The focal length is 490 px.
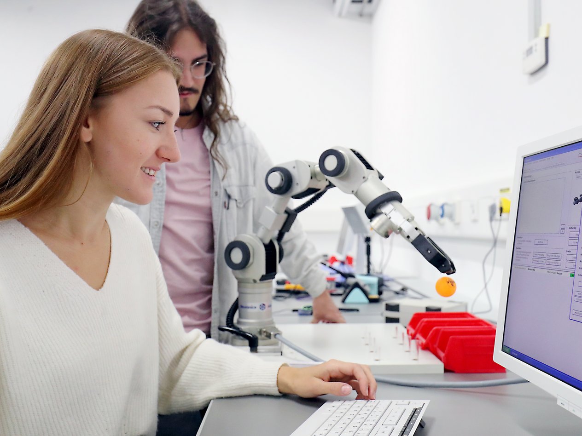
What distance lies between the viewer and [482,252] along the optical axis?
1.65 m

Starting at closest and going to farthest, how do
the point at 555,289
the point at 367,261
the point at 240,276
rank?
the point at 555,289, the point at 240,276, the point at 367,261

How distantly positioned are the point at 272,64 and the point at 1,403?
3493 millimetres

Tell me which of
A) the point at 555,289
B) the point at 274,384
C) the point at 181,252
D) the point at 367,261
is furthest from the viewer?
the point at 367,261

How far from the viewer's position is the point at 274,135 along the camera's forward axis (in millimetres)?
3828

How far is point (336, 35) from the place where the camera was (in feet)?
12.6

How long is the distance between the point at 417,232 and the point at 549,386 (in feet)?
0.96

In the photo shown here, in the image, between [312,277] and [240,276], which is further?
[312,277]

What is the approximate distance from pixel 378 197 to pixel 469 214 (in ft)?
3.09

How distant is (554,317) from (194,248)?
1001mm

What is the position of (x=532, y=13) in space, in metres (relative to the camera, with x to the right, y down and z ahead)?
(0.63, -0.54, 1.26)

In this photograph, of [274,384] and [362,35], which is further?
[362,35]

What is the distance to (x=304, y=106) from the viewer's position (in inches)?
151

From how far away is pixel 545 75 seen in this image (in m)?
1.23

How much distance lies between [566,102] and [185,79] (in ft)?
3.16

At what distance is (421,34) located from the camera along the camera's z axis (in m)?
2.42

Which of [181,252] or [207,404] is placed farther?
[181,252]

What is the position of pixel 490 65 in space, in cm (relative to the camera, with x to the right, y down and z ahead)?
(65, -50, 158)

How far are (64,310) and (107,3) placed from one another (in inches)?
147

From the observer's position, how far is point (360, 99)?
383 cm

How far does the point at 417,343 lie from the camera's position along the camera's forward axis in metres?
1.02

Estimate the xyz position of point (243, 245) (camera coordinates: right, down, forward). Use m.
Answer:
(-0.11, 0.06, 1.11)

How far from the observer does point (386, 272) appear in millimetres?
2915
